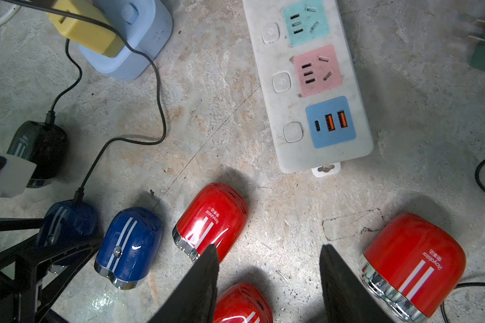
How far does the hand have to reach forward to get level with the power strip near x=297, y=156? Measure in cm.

around 8.5 centimetres

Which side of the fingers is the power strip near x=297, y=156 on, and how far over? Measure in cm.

2.6 centimetres right

